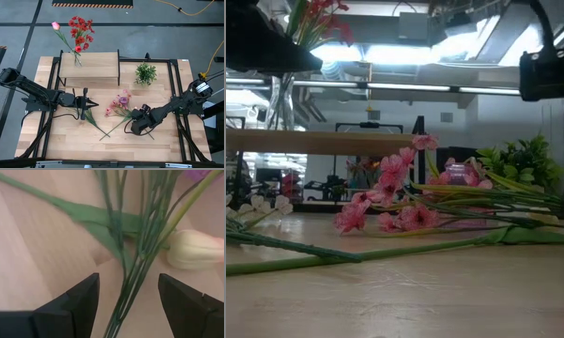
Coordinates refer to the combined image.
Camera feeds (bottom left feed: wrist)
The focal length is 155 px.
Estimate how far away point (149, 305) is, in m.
0.136
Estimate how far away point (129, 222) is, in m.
0.137
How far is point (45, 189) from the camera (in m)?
0.137
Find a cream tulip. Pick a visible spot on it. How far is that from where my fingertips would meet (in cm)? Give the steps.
Where the fingertips would meet: pixel (130, 281), depth: about 10.9 cm
Cream tulip: pixel (198, 248), depth: about 11.7 cm
Forward = object depth - fingertip depth = 11.7 - 10.9 = 0.8 cm
Right of the fingertips: about 5.2 cm
Down from the fingertips: about -2.3 cm
Distance = sqrt(forward^2 + right^2 + down^2) = sqrt(0.8^2 + 5.2^2 + (-2.3)^2) = 5.7 cm
